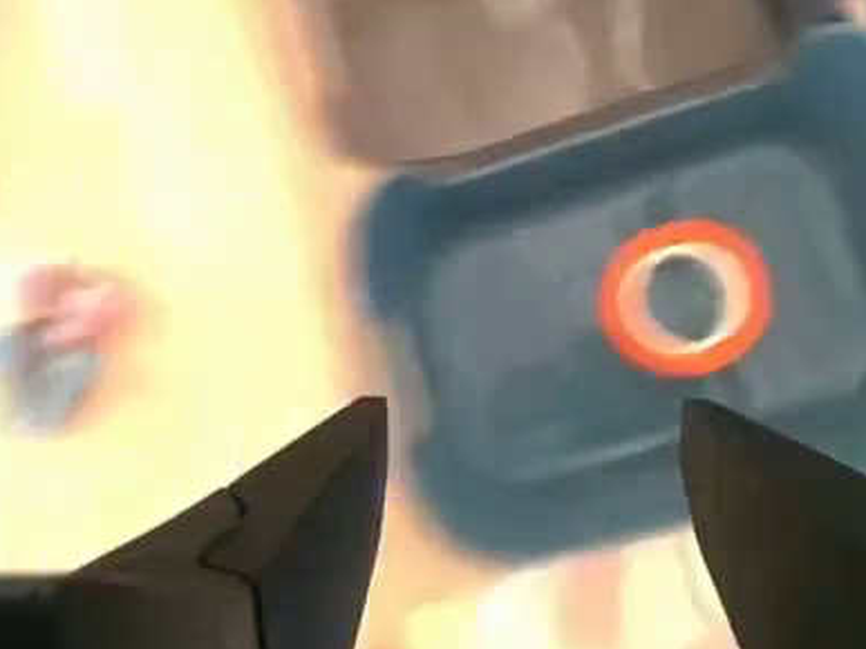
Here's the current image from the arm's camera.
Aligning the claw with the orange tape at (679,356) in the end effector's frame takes 3 inches to the right and 3 inches down.
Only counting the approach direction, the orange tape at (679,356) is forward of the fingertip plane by 7 inches.
